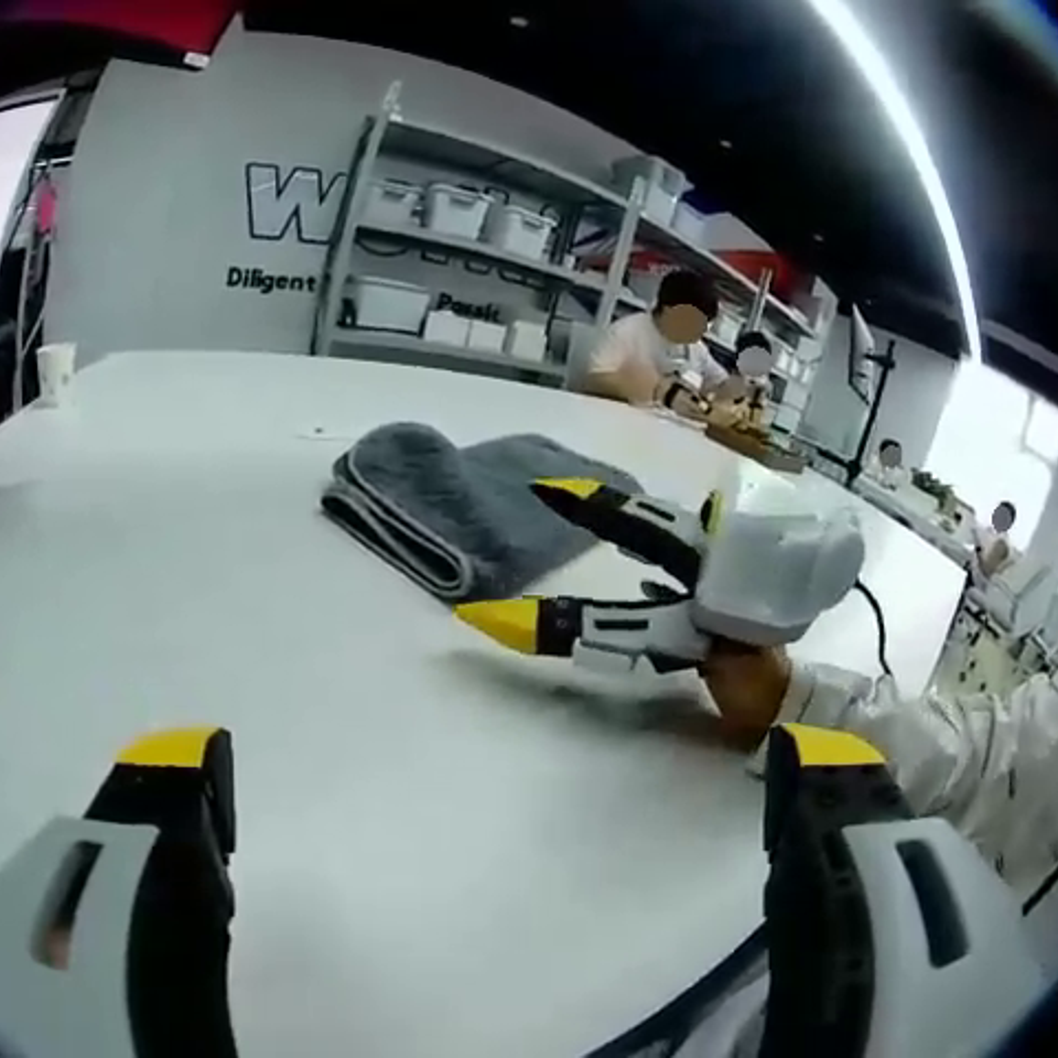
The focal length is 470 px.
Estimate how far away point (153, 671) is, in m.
0.181
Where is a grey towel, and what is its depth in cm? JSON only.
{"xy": [446, 512], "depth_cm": 34.7}
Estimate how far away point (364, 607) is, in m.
0.279
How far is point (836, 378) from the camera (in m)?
4.496
